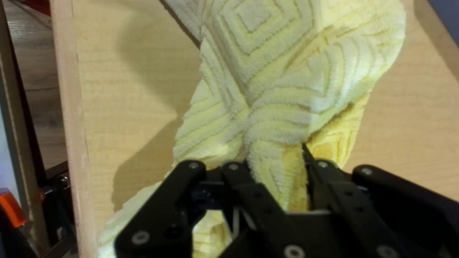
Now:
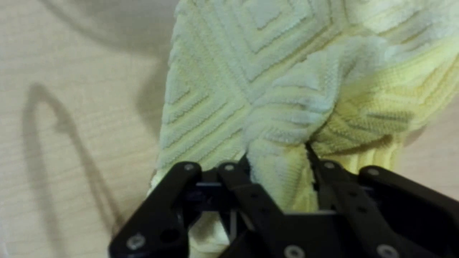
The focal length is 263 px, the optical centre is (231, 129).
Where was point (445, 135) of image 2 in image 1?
hidden
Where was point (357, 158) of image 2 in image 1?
hidden
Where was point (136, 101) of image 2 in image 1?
hidden
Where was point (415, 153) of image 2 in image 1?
hidden
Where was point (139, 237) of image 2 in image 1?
on the gripper
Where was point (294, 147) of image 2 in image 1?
moved
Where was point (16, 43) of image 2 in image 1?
[148, 100]
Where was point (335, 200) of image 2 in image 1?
on the gripper
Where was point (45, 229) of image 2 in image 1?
hidden
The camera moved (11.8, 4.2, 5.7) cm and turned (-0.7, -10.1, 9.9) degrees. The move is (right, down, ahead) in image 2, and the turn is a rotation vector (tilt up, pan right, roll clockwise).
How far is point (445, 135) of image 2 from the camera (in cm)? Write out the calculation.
Match in image 1: hidden, so can't triangulate
Estimated depth ≈ 17.4 cm
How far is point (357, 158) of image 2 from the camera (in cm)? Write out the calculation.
Match in image 1: hidden, so can't triangulate
Estimated depth ≈ 15.3 cm
